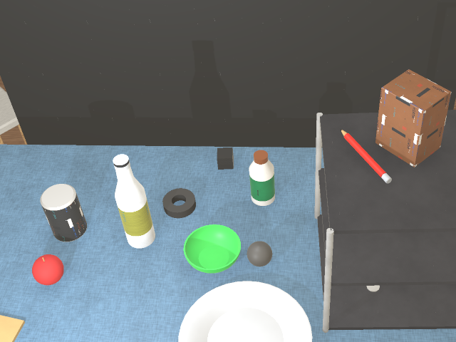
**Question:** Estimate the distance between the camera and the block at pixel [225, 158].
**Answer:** about 1.5 metres

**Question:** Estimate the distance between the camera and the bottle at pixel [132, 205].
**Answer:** about 1.3 metres

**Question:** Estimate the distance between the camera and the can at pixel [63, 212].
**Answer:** about 1.4 metres

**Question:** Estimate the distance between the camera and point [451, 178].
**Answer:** about 1.1 metres

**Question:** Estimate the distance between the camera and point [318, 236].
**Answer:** about 1.4 metres

